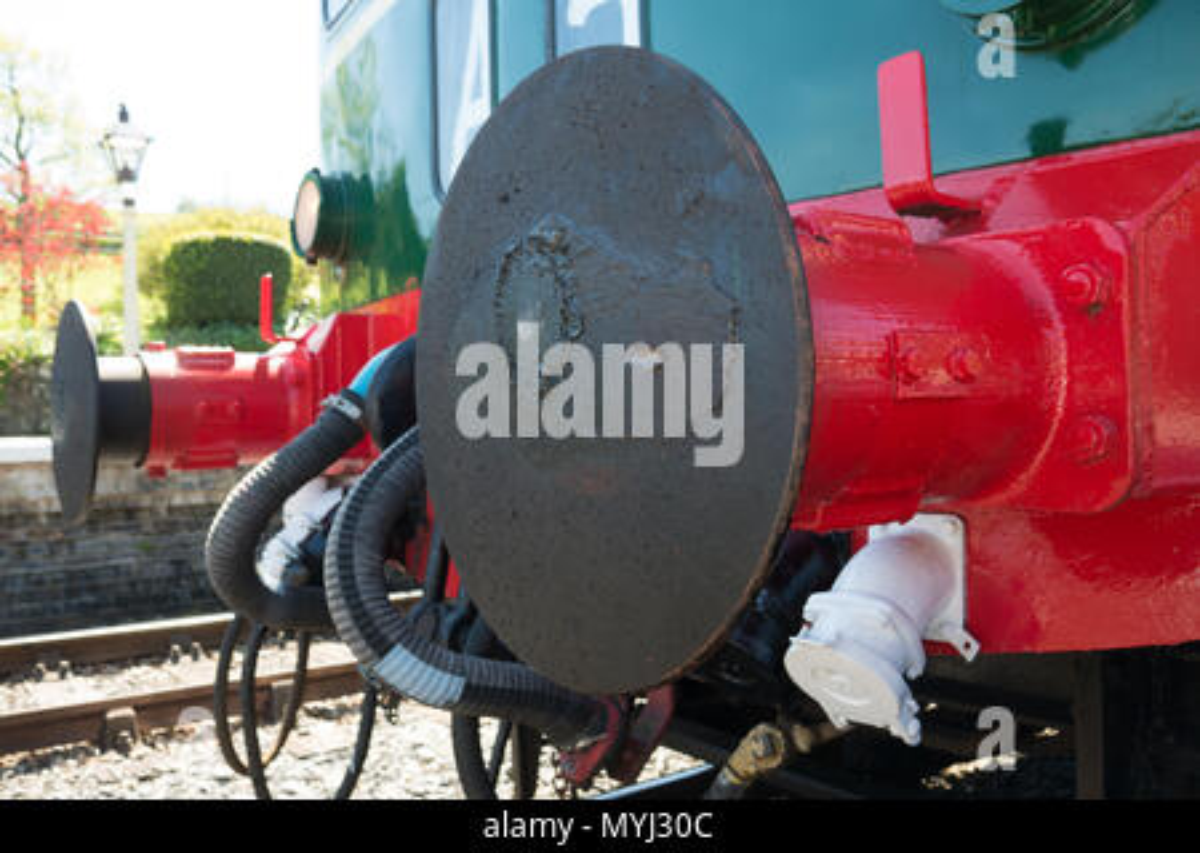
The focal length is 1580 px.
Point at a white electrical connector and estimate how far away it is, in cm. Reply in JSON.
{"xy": [884, 625], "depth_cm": 127.6}
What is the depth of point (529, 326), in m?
1.273
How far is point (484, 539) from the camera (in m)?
1.354
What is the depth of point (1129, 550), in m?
1.278
